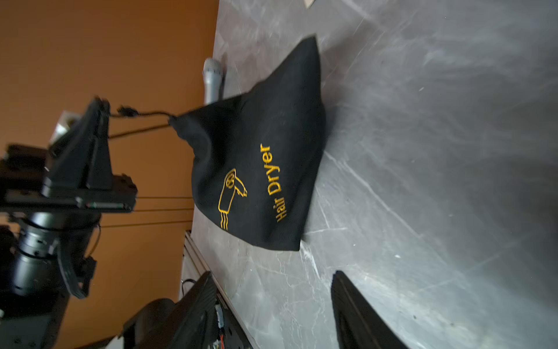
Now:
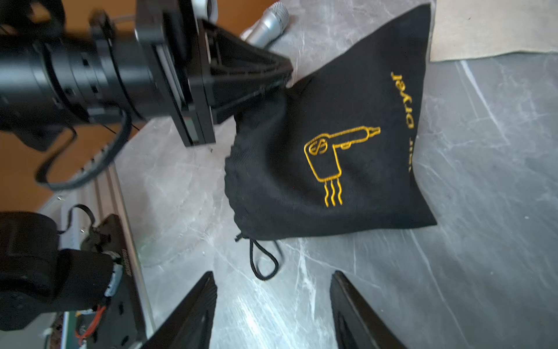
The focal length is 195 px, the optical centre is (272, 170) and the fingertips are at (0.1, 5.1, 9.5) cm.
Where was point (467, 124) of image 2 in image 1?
[351, 41]
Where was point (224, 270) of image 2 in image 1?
[264, 274]
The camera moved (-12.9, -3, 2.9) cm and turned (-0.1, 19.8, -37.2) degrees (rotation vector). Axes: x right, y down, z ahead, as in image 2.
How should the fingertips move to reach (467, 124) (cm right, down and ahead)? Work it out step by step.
In image 1: (351, 41)
Lens distortion: small
Corrected for the turn = (351, 41) rotated by (0.1, -19.8, 37.2) degrees = (337, 102)
Disparity in x = 337 − 467 = -130 px
Pixels from centre = 337 − 272 = 65 px
Depth = (focal length × move right − pixels from centre × move ahead) / disparity = (195 × (-12.9) − 65 × 2.9) / (-130) = (-2515.5 − 188.5) / (-130) = -2704 / (-130) = 20.8 cm
Right of the camera ≈ 20.8 cm
Down from the camera ≈ -4.5 cm
From the fingertips = (right, down, depth) − fingertips = (20.8, -4.5, 20.8) − (0.1, 5.1, 9.5) = (20.7, -9.6, 11.3) cm
Would closing now pinch that exact spot? no
